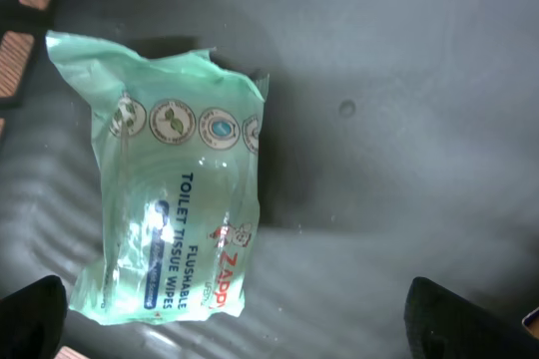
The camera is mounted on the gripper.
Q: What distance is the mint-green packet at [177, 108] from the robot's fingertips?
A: about 59 millimetres
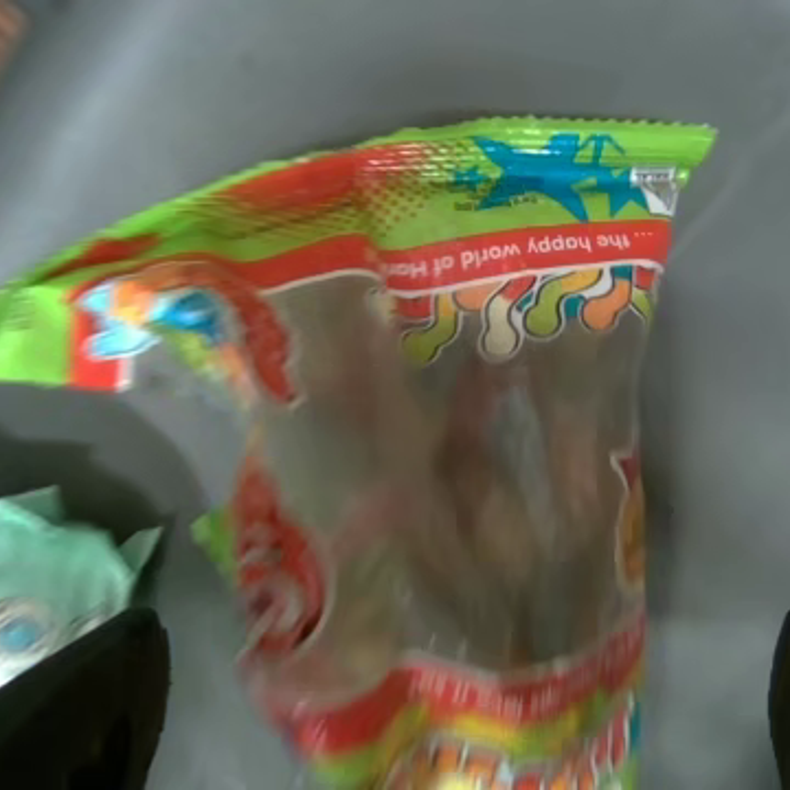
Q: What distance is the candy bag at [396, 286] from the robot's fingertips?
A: about 71 millimetres
